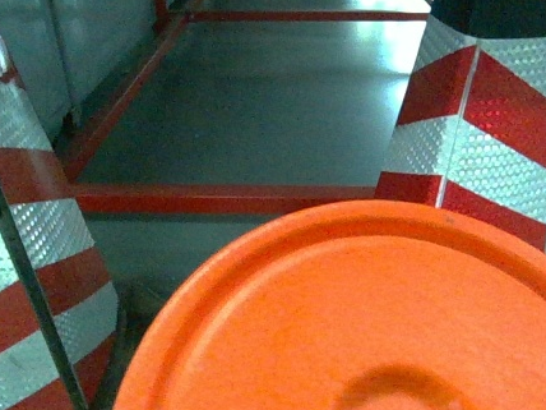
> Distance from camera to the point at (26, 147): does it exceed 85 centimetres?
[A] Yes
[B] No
B
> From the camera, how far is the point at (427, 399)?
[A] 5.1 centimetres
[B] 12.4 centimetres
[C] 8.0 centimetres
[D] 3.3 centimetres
B
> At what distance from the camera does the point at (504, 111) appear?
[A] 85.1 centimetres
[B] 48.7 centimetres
B
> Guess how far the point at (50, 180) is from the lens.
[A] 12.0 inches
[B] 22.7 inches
B
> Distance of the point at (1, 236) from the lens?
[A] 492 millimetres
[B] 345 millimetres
A
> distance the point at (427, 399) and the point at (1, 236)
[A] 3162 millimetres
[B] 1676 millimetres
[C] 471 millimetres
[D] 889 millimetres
C
